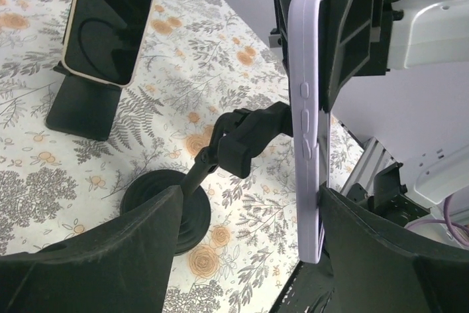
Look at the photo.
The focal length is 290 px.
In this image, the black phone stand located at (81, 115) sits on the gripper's left.
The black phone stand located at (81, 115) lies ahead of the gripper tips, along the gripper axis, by 18.9cm.
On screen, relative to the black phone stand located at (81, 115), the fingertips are lower.
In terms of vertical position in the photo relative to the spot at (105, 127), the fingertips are further down.
